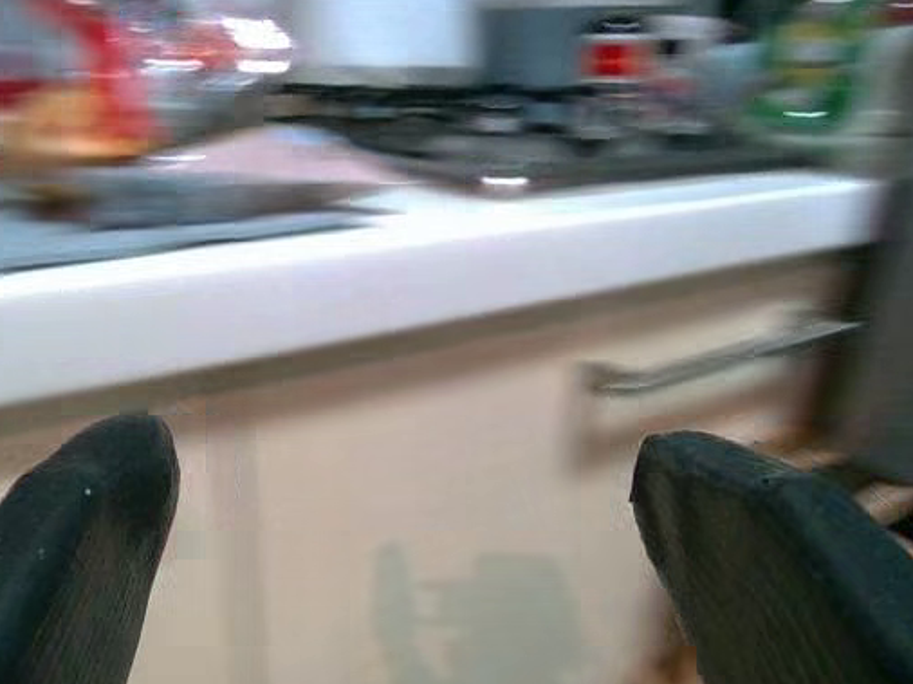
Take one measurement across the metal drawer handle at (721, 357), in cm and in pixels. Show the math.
Actual size: about 14.4 cm
Endpoints: (587, 384), (855, 331)
Apparent size = sqrt((855 - 587)^2 + (384 - 331)^2) = 273 px
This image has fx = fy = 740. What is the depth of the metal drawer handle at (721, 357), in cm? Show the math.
Depth = focal length * actual size / apparent size = 740 * 14.4 / 273 = 39.0 cm
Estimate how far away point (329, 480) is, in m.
0.36
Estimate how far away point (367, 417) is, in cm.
35.4
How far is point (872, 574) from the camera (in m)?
0.06
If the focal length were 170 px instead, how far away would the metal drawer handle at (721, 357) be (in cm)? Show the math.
Depth = focal length * actual size / apparent size = 170 * 14.4 / 273 = 9.0 cm
